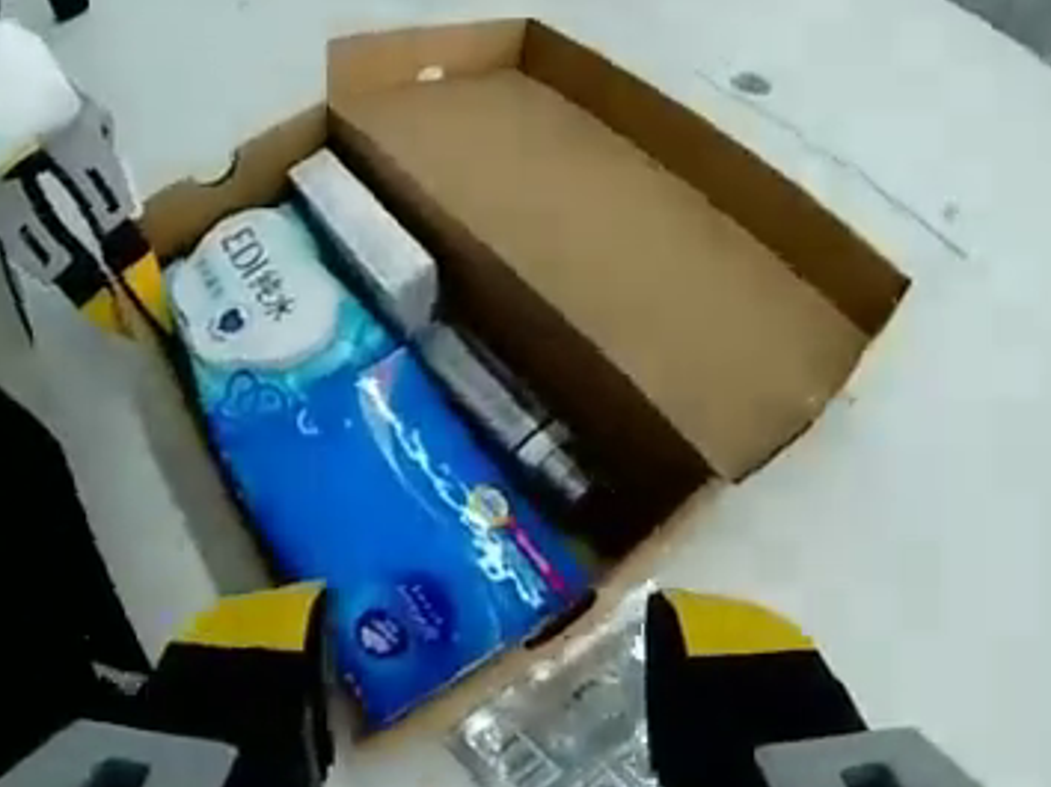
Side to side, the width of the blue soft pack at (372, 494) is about 3.8 inches.
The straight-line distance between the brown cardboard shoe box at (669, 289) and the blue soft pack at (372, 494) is 7.1 inches.
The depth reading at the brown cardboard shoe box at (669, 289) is 12.2 inches.
